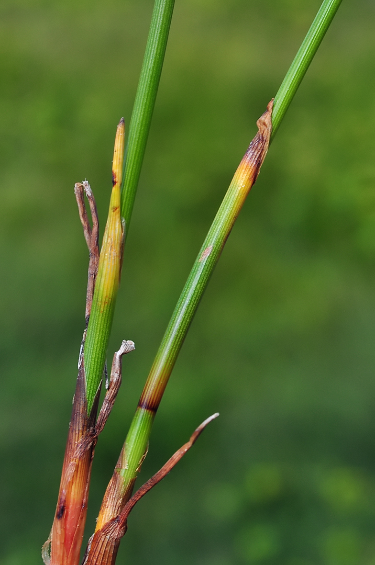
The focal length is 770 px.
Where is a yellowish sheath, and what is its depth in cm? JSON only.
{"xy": [106, 278], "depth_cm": 7.8}
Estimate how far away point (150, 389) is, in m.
0.079
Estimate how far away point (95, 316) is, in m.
0.078
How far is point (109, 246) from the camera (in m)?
0.079
